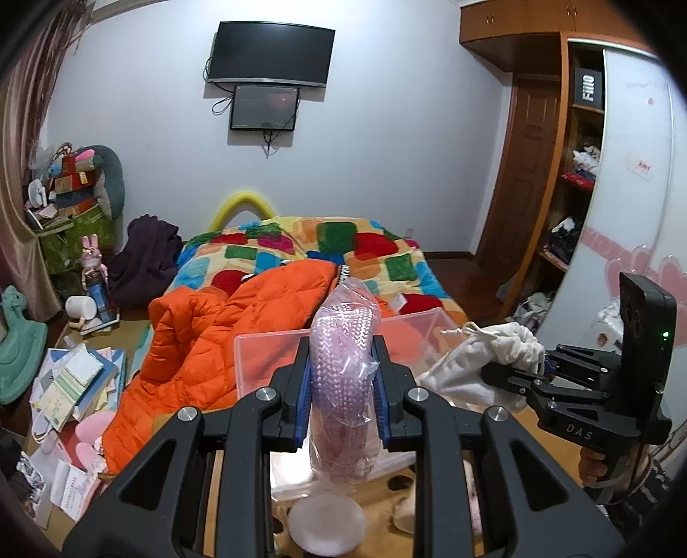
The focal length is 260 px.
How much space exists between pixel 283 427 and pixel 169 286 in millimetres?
828

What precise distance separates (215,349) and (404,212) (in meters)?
1.964

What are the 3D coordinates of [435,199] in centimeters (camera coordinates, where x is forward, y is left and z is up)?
(209.2, -78.0, 66.1)

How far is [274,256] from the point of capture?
32.09 inches

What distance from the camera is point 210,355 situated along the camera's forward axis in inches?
12.51

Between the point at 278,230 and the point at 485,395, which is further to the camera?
the point at 278,230

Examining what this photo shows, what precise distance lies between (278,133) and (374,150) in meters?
0.676

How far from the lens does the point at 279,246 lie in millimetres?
919

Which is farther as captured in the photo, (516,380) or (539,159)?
(539,159)

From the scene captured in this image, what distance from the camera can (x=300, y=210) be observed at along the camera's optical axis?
1.766m

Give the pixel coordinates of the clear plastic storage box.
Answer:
(275,365)

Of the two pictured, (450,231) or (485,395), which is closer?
(485,395)

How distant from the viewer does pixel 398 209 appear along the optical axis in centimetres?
203.0

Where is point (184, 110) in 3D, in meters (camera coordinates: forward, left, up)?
(1.136, 0.957, 1.004)

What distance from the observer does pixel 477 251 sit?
7.988ft

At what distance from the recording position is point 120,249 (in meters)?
1.323

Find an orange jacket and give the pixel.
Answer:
(223, 339)

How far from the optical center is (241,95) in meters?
1.177

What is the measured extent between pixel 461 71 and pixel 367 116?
100.4cm
